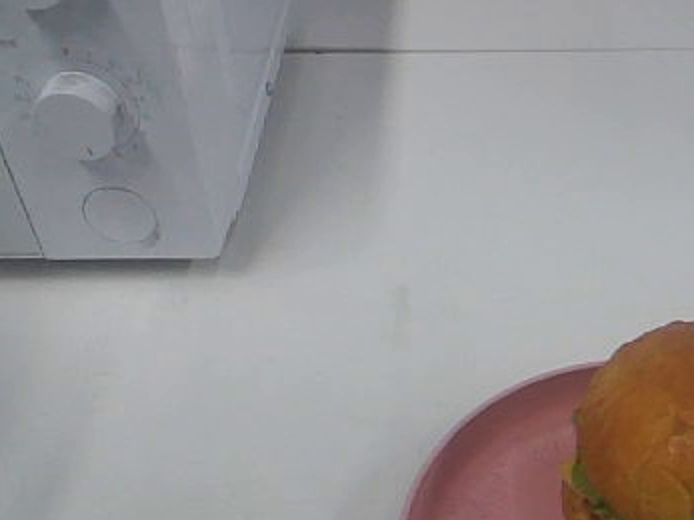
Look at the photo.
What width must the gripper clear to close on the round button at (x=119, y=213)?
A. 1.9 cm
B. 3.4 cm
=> B
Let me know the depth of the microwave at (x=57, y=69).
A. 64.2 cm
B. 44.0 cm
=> B
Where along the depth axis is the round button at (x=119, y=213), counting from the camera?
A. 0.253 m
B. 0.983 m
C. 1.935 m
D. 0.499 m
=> D
